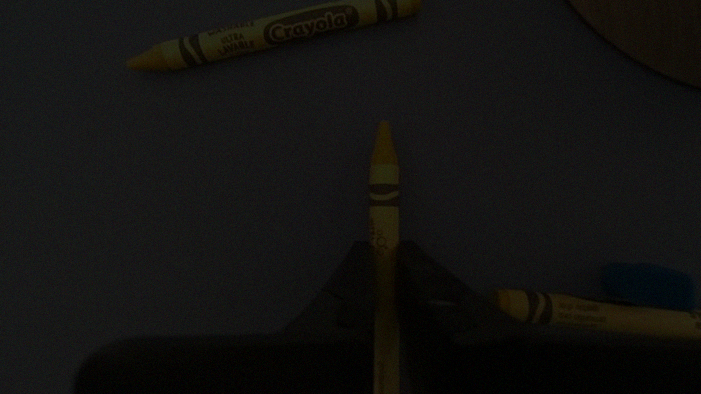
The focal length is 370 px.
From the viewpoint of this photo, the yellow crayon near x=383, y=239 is 9.8 centimetres away.
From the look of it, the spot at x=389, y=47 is 10.7 centimetres from the camera.
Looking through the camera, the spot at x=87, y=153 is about 10.8 centimetres away.
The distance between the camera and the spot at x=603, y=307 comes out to 9.3 centimetres.
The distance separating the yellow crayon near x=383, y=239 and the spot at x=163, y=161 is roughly 6.6 centimetres.
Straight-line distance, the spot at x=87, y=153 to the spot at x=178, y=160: 2.8 centimetres.
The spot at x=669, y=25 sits 9.5 centimetres from the camera.
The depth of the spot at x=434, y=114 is 10.5 centimetres.
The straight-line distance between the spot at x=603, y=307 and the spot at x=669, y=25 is 7.5 centimetres.
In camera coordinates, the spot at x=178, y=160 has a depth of 10.7 centimetres.
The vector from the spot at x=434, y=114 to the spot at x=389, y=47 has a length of 2.3 centimetres.
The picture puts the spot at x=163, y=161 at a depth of 10.7 centimetres.
